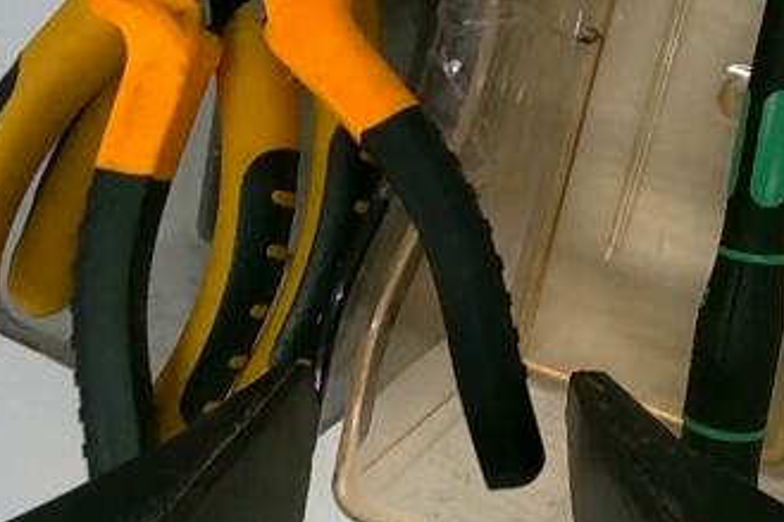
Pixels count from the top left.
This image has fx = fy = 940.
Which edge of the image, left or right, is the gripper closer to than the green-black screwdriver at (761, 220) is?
left
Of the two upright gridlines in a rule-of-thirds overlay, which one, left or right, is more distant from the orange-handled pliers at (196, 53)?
right
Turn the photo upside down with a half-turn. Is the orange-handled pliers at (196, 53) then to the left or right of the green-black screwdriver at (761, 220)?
right
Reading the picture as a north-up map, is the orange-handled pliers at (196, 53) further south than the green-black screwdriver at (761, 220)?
no
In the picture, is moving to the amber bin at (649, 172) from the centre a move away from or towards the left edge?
away from
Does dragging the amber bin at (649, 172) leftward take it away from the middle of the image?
no
